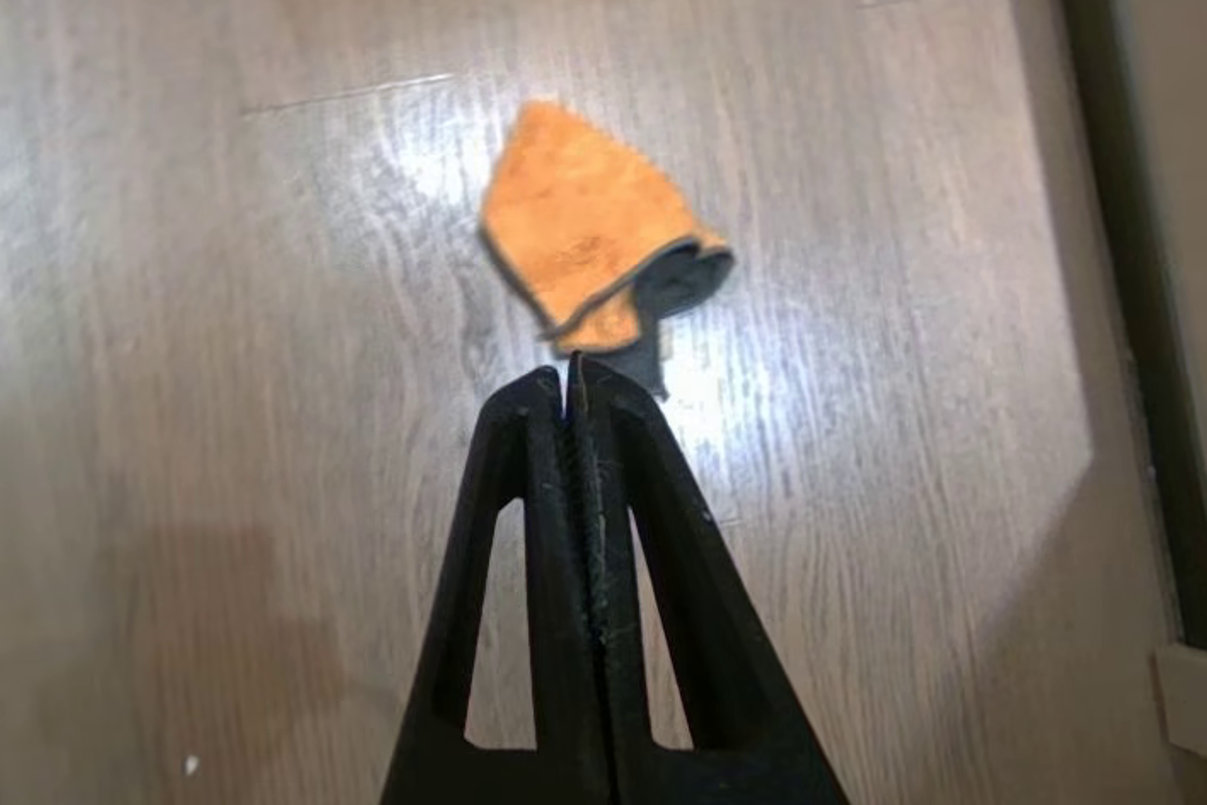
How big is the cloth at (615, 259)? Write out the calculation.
Real size ~ 14.9 cm
Edges: (484, 189), (699, 304)
Size in the image = sqrt((699 - 484)**2 + (304 - 189)**2) = 244 px
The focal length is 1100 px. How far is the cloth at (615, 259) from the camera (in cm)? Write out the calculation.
Distance from the camera = focal length * real size / size in the image = 1100 * 14.9 / 244 = 67.2 cm
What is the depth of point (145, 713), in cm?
65.3
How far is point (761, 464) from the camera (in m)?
0.669
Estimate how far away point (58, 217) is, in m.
0.666
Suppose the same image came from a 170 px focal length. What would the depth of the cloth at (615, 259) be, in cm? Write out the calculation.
Distance from the camera = focal length * real size / size in the image = 170 * 14.9 / 244 = 10.4 cm
